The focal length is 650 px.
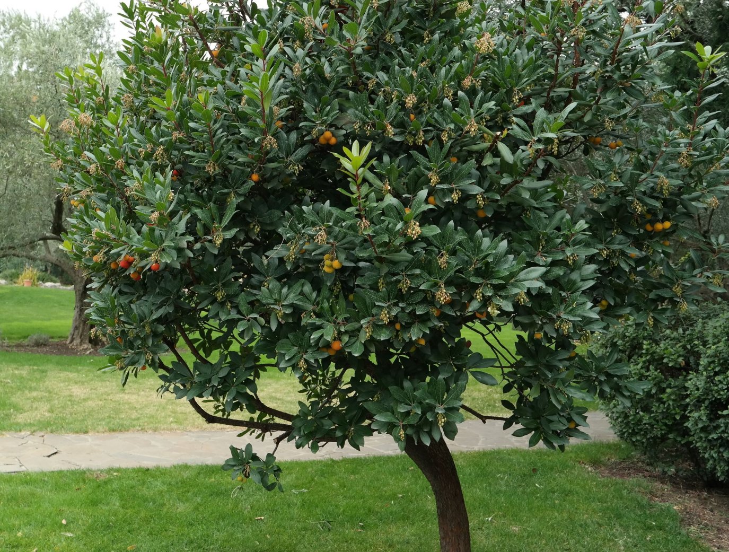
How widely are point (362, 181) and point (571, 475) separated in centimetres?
539

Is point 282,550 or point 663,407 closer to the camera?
point 282,550

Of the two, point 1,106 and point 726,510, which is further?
point 1,106

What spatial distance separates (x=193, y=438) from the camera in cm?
875

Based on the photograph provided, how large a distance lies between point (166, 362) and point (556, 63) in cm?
1269

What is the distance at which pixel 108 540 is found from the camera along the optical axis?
5.30 meters

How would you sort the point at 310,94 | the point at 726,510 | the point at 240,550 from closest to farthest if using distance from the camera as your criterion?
1. the point at 310,94
2. the point at 240,550
3. the point at 726,510

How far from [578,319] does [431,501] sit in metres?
4.25

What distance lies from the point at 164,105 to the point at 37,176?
13504mm

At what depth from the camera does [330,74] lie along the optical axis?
3.06m

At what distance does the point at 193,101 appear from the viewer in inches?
120

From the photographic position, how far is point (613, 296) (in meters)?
3.18

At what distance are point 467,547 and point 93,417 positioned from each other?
22.9 ft

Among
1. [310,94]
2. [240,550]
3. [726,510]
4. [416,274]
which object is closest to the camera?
[416,274]

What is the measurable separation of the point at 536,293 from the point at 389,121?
3.37 ft

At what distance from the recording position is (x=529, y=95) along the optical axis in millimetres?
3186

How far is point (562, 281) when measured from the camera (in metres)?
2.81

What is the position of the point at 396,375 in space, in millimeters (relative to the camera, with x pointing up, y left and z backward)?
(-478, -156, -3113)

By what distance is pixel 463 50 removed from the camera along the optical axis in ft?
11.2

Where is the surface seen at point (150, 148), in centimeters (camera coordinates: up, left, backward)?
(62, 104, -315)

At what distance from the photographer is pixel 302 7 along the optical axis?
316 centimetres

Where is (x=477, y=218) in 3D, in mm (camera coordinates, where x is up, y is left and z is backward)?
(278, -547, -3111)

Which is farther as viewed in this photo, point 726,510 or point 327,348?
point 726,510
